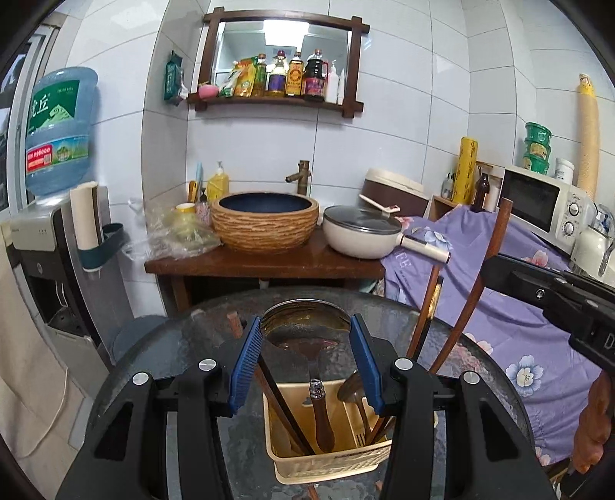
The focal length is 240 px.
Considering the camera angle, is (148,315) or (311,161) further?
(311,161)

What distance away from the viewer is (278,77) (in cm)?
74.5

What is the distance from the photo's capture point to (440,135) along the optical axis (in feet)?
3.282

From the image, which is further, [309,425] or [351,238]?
[351,238]

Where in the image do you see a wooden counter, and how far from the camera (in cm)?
[265, 265], 68.8 cm

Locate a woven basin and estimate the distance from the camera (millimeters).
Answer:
[265, 221], 664 millimeters

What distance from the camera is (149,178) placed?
2.039 ft

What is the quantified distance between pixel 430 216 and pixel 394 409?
1359mm

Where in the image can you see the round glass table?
(200, 345)

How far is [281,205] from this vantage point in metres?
0.945

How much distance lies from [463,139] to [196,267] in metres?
1.307

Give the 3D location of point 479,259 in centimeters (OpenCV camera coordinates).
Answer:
(66.4, 0.4, 73.1)

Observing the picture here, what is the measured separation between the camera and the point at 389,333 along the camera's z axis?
18.57 inches

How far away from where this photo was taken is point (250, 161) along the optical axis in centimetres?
97.4

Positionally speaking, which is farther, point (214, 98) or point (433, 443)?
point (214, 98)

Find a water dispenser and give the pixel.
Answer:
[50, 246]

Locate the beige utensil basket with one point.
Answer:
[326, 463]

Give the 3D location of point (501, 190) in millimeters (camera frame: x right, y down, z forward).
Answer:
(874, -309, 759)

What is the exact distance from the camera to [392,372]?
7.3 cm

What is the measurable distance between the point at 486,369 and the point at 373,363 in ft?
1.635

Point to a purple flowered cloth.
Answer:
[518,308]

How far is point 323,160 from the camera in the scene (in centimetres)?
101.5

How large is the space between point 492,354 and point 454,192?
0.821m
